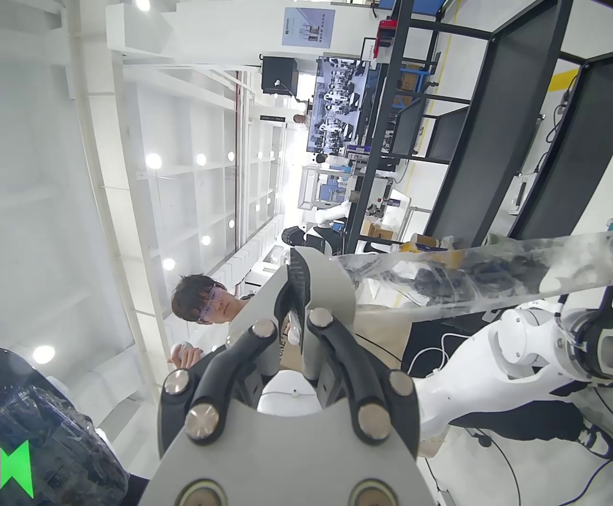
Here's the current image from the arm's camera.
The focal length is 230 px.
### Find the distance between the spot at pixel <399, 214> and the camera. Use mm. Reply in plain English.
The spot at pixel <399, 214> lies at roughly 1701 mm from the camera.

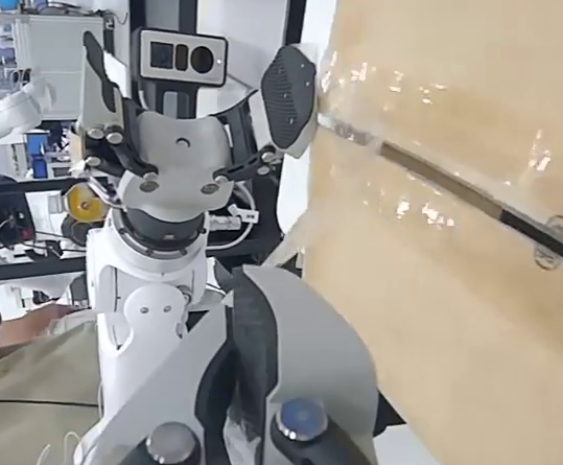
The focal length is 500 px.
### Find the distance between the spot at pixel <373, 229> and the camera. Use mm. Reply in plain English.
The spot at pixel <373, 229> lies at roughly 260 mm from the camera.

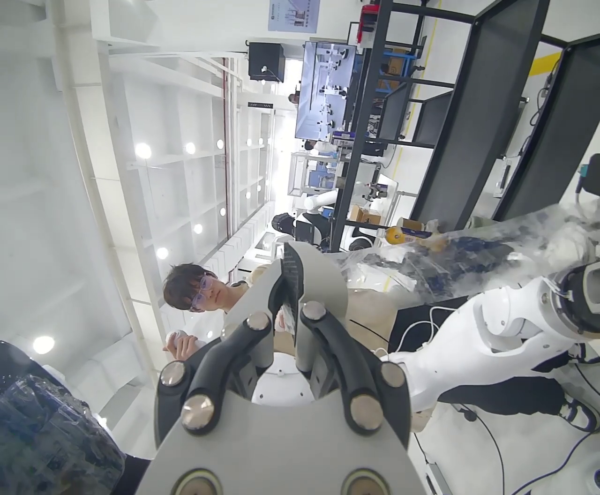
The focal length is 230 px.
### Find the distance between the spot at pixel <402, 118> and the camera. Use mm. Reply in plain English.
The spot at pixel <402, 118> lies at roughly 1288 mm from the camera.

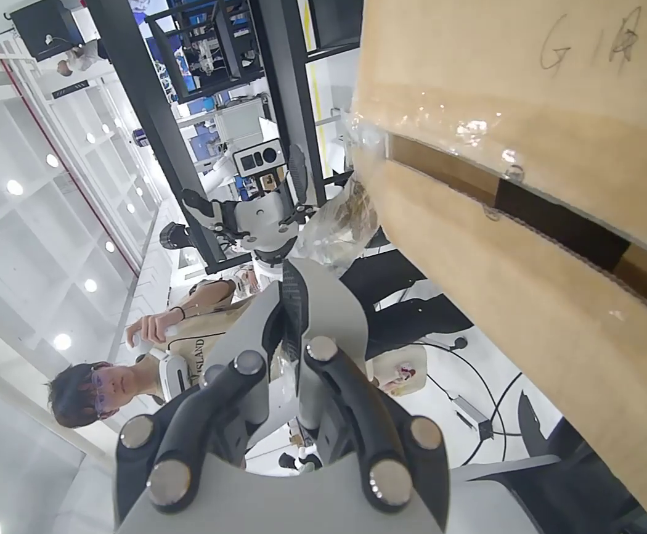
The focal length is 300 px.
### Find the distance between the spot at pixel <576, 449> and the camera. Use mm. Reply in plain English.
The spot at pixel <576, 449> lies at roughly 703 mm from the camera.

